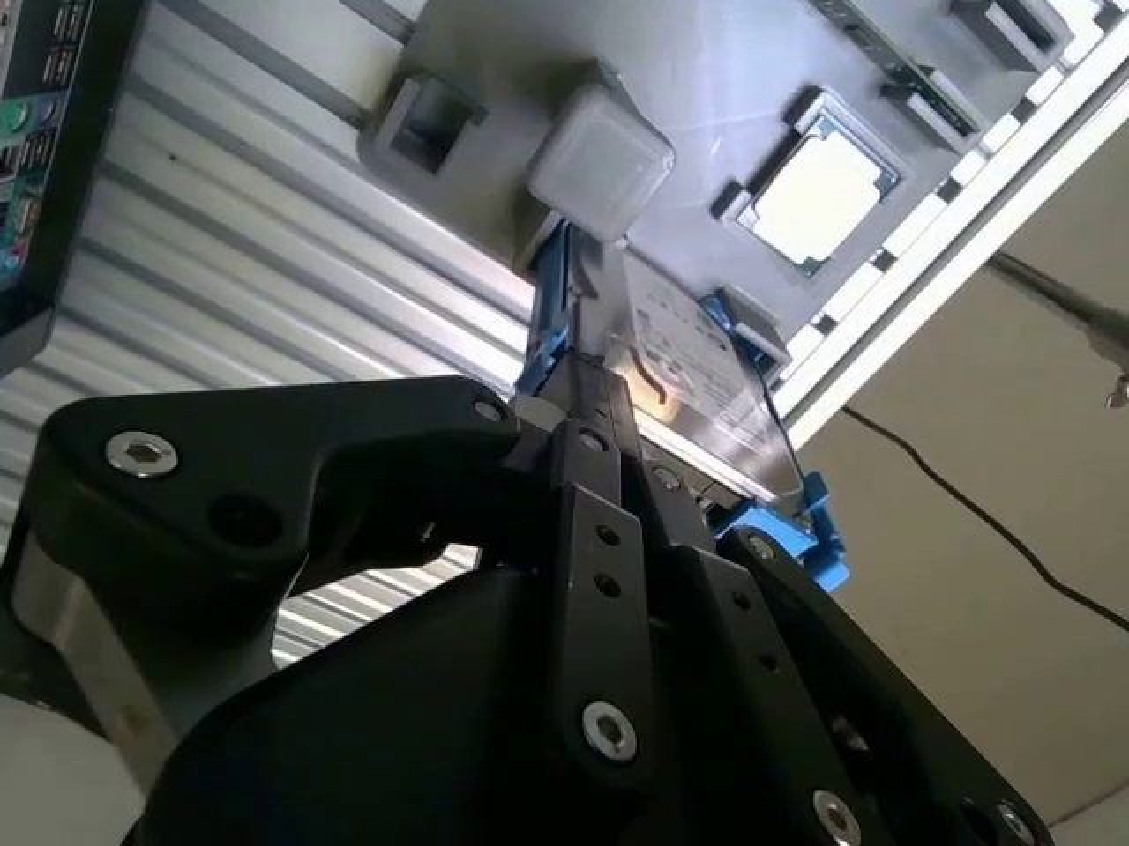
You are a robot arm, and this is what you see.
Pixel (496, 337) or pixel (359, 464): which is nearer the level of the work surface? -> pixel (496, 337)
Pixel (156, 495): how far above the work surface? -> approx. 26.0 centimetres
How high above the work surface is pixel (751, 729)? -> approx. 26.8 centimetres
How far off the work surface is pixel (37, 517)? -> approx. 26.1 centimetres
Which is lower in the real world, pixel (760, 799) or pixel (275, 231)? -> pixel (275, 231)
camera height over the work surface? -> approx. 31.3 centimetres
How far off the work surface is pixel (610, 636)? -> approx. 26.1 centimetres
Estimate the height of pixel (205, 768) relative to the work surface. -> approx. 28.2 centimetres
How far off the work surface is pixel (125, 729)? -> approx. 27.3 centimetres
